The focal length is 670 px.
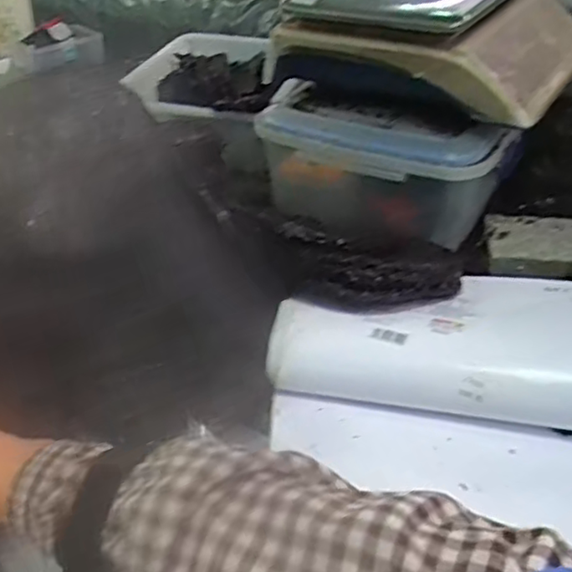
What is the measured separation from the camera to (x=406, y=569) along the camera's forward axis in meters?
0.25

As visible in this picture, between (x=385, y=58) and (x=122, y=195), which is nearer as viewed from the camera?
(x=122, y=195)

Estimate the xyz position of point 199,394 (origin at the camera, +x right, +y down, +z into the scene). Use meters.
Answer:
(-0.083, 0.103, 0.636)

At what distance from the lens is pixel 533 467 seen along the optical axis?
60.4 cm

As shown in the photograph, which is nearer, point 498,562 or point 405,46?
point 498,562

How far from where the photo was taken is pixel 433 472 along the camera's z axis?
0.62 meters

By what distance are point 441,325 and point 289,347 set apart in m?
0.15

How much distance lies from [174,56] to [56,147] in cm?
55.0

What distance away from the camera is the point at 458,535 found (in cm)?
26.7

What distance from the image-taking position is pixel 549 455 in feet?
1.99

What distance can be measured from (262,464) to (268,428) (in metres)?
0.32

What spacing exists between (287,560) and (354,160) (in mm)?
617

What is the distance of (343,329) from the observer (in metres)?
0.66

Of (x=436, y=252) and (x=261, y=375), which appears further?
(x=436, y=252)

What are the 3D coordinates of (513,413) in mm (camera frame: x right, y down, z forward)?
(202, 114, 614)

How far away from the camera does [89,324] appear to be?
0.65 m

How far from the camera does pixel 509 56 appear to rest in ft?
2.76

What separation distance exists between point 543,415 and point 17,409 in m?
0.49

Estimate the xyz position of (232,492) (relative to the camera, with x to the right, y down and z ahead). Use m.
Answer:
(-0.024, 0.093, 0.301)

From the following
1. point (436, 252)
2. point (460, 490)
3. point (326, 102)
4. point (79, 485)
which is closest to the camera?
point (79, 485)

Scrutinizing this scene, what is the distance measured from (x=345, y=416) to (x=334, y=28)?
483 millimetres

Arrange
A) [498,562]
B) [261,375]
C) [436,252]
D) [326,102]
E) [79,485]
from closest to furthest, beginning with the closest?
[498,562]
[79,485]
[261,375]
[436,252]
[326,102]

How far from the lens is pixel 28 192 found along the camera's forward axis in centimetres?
65.8
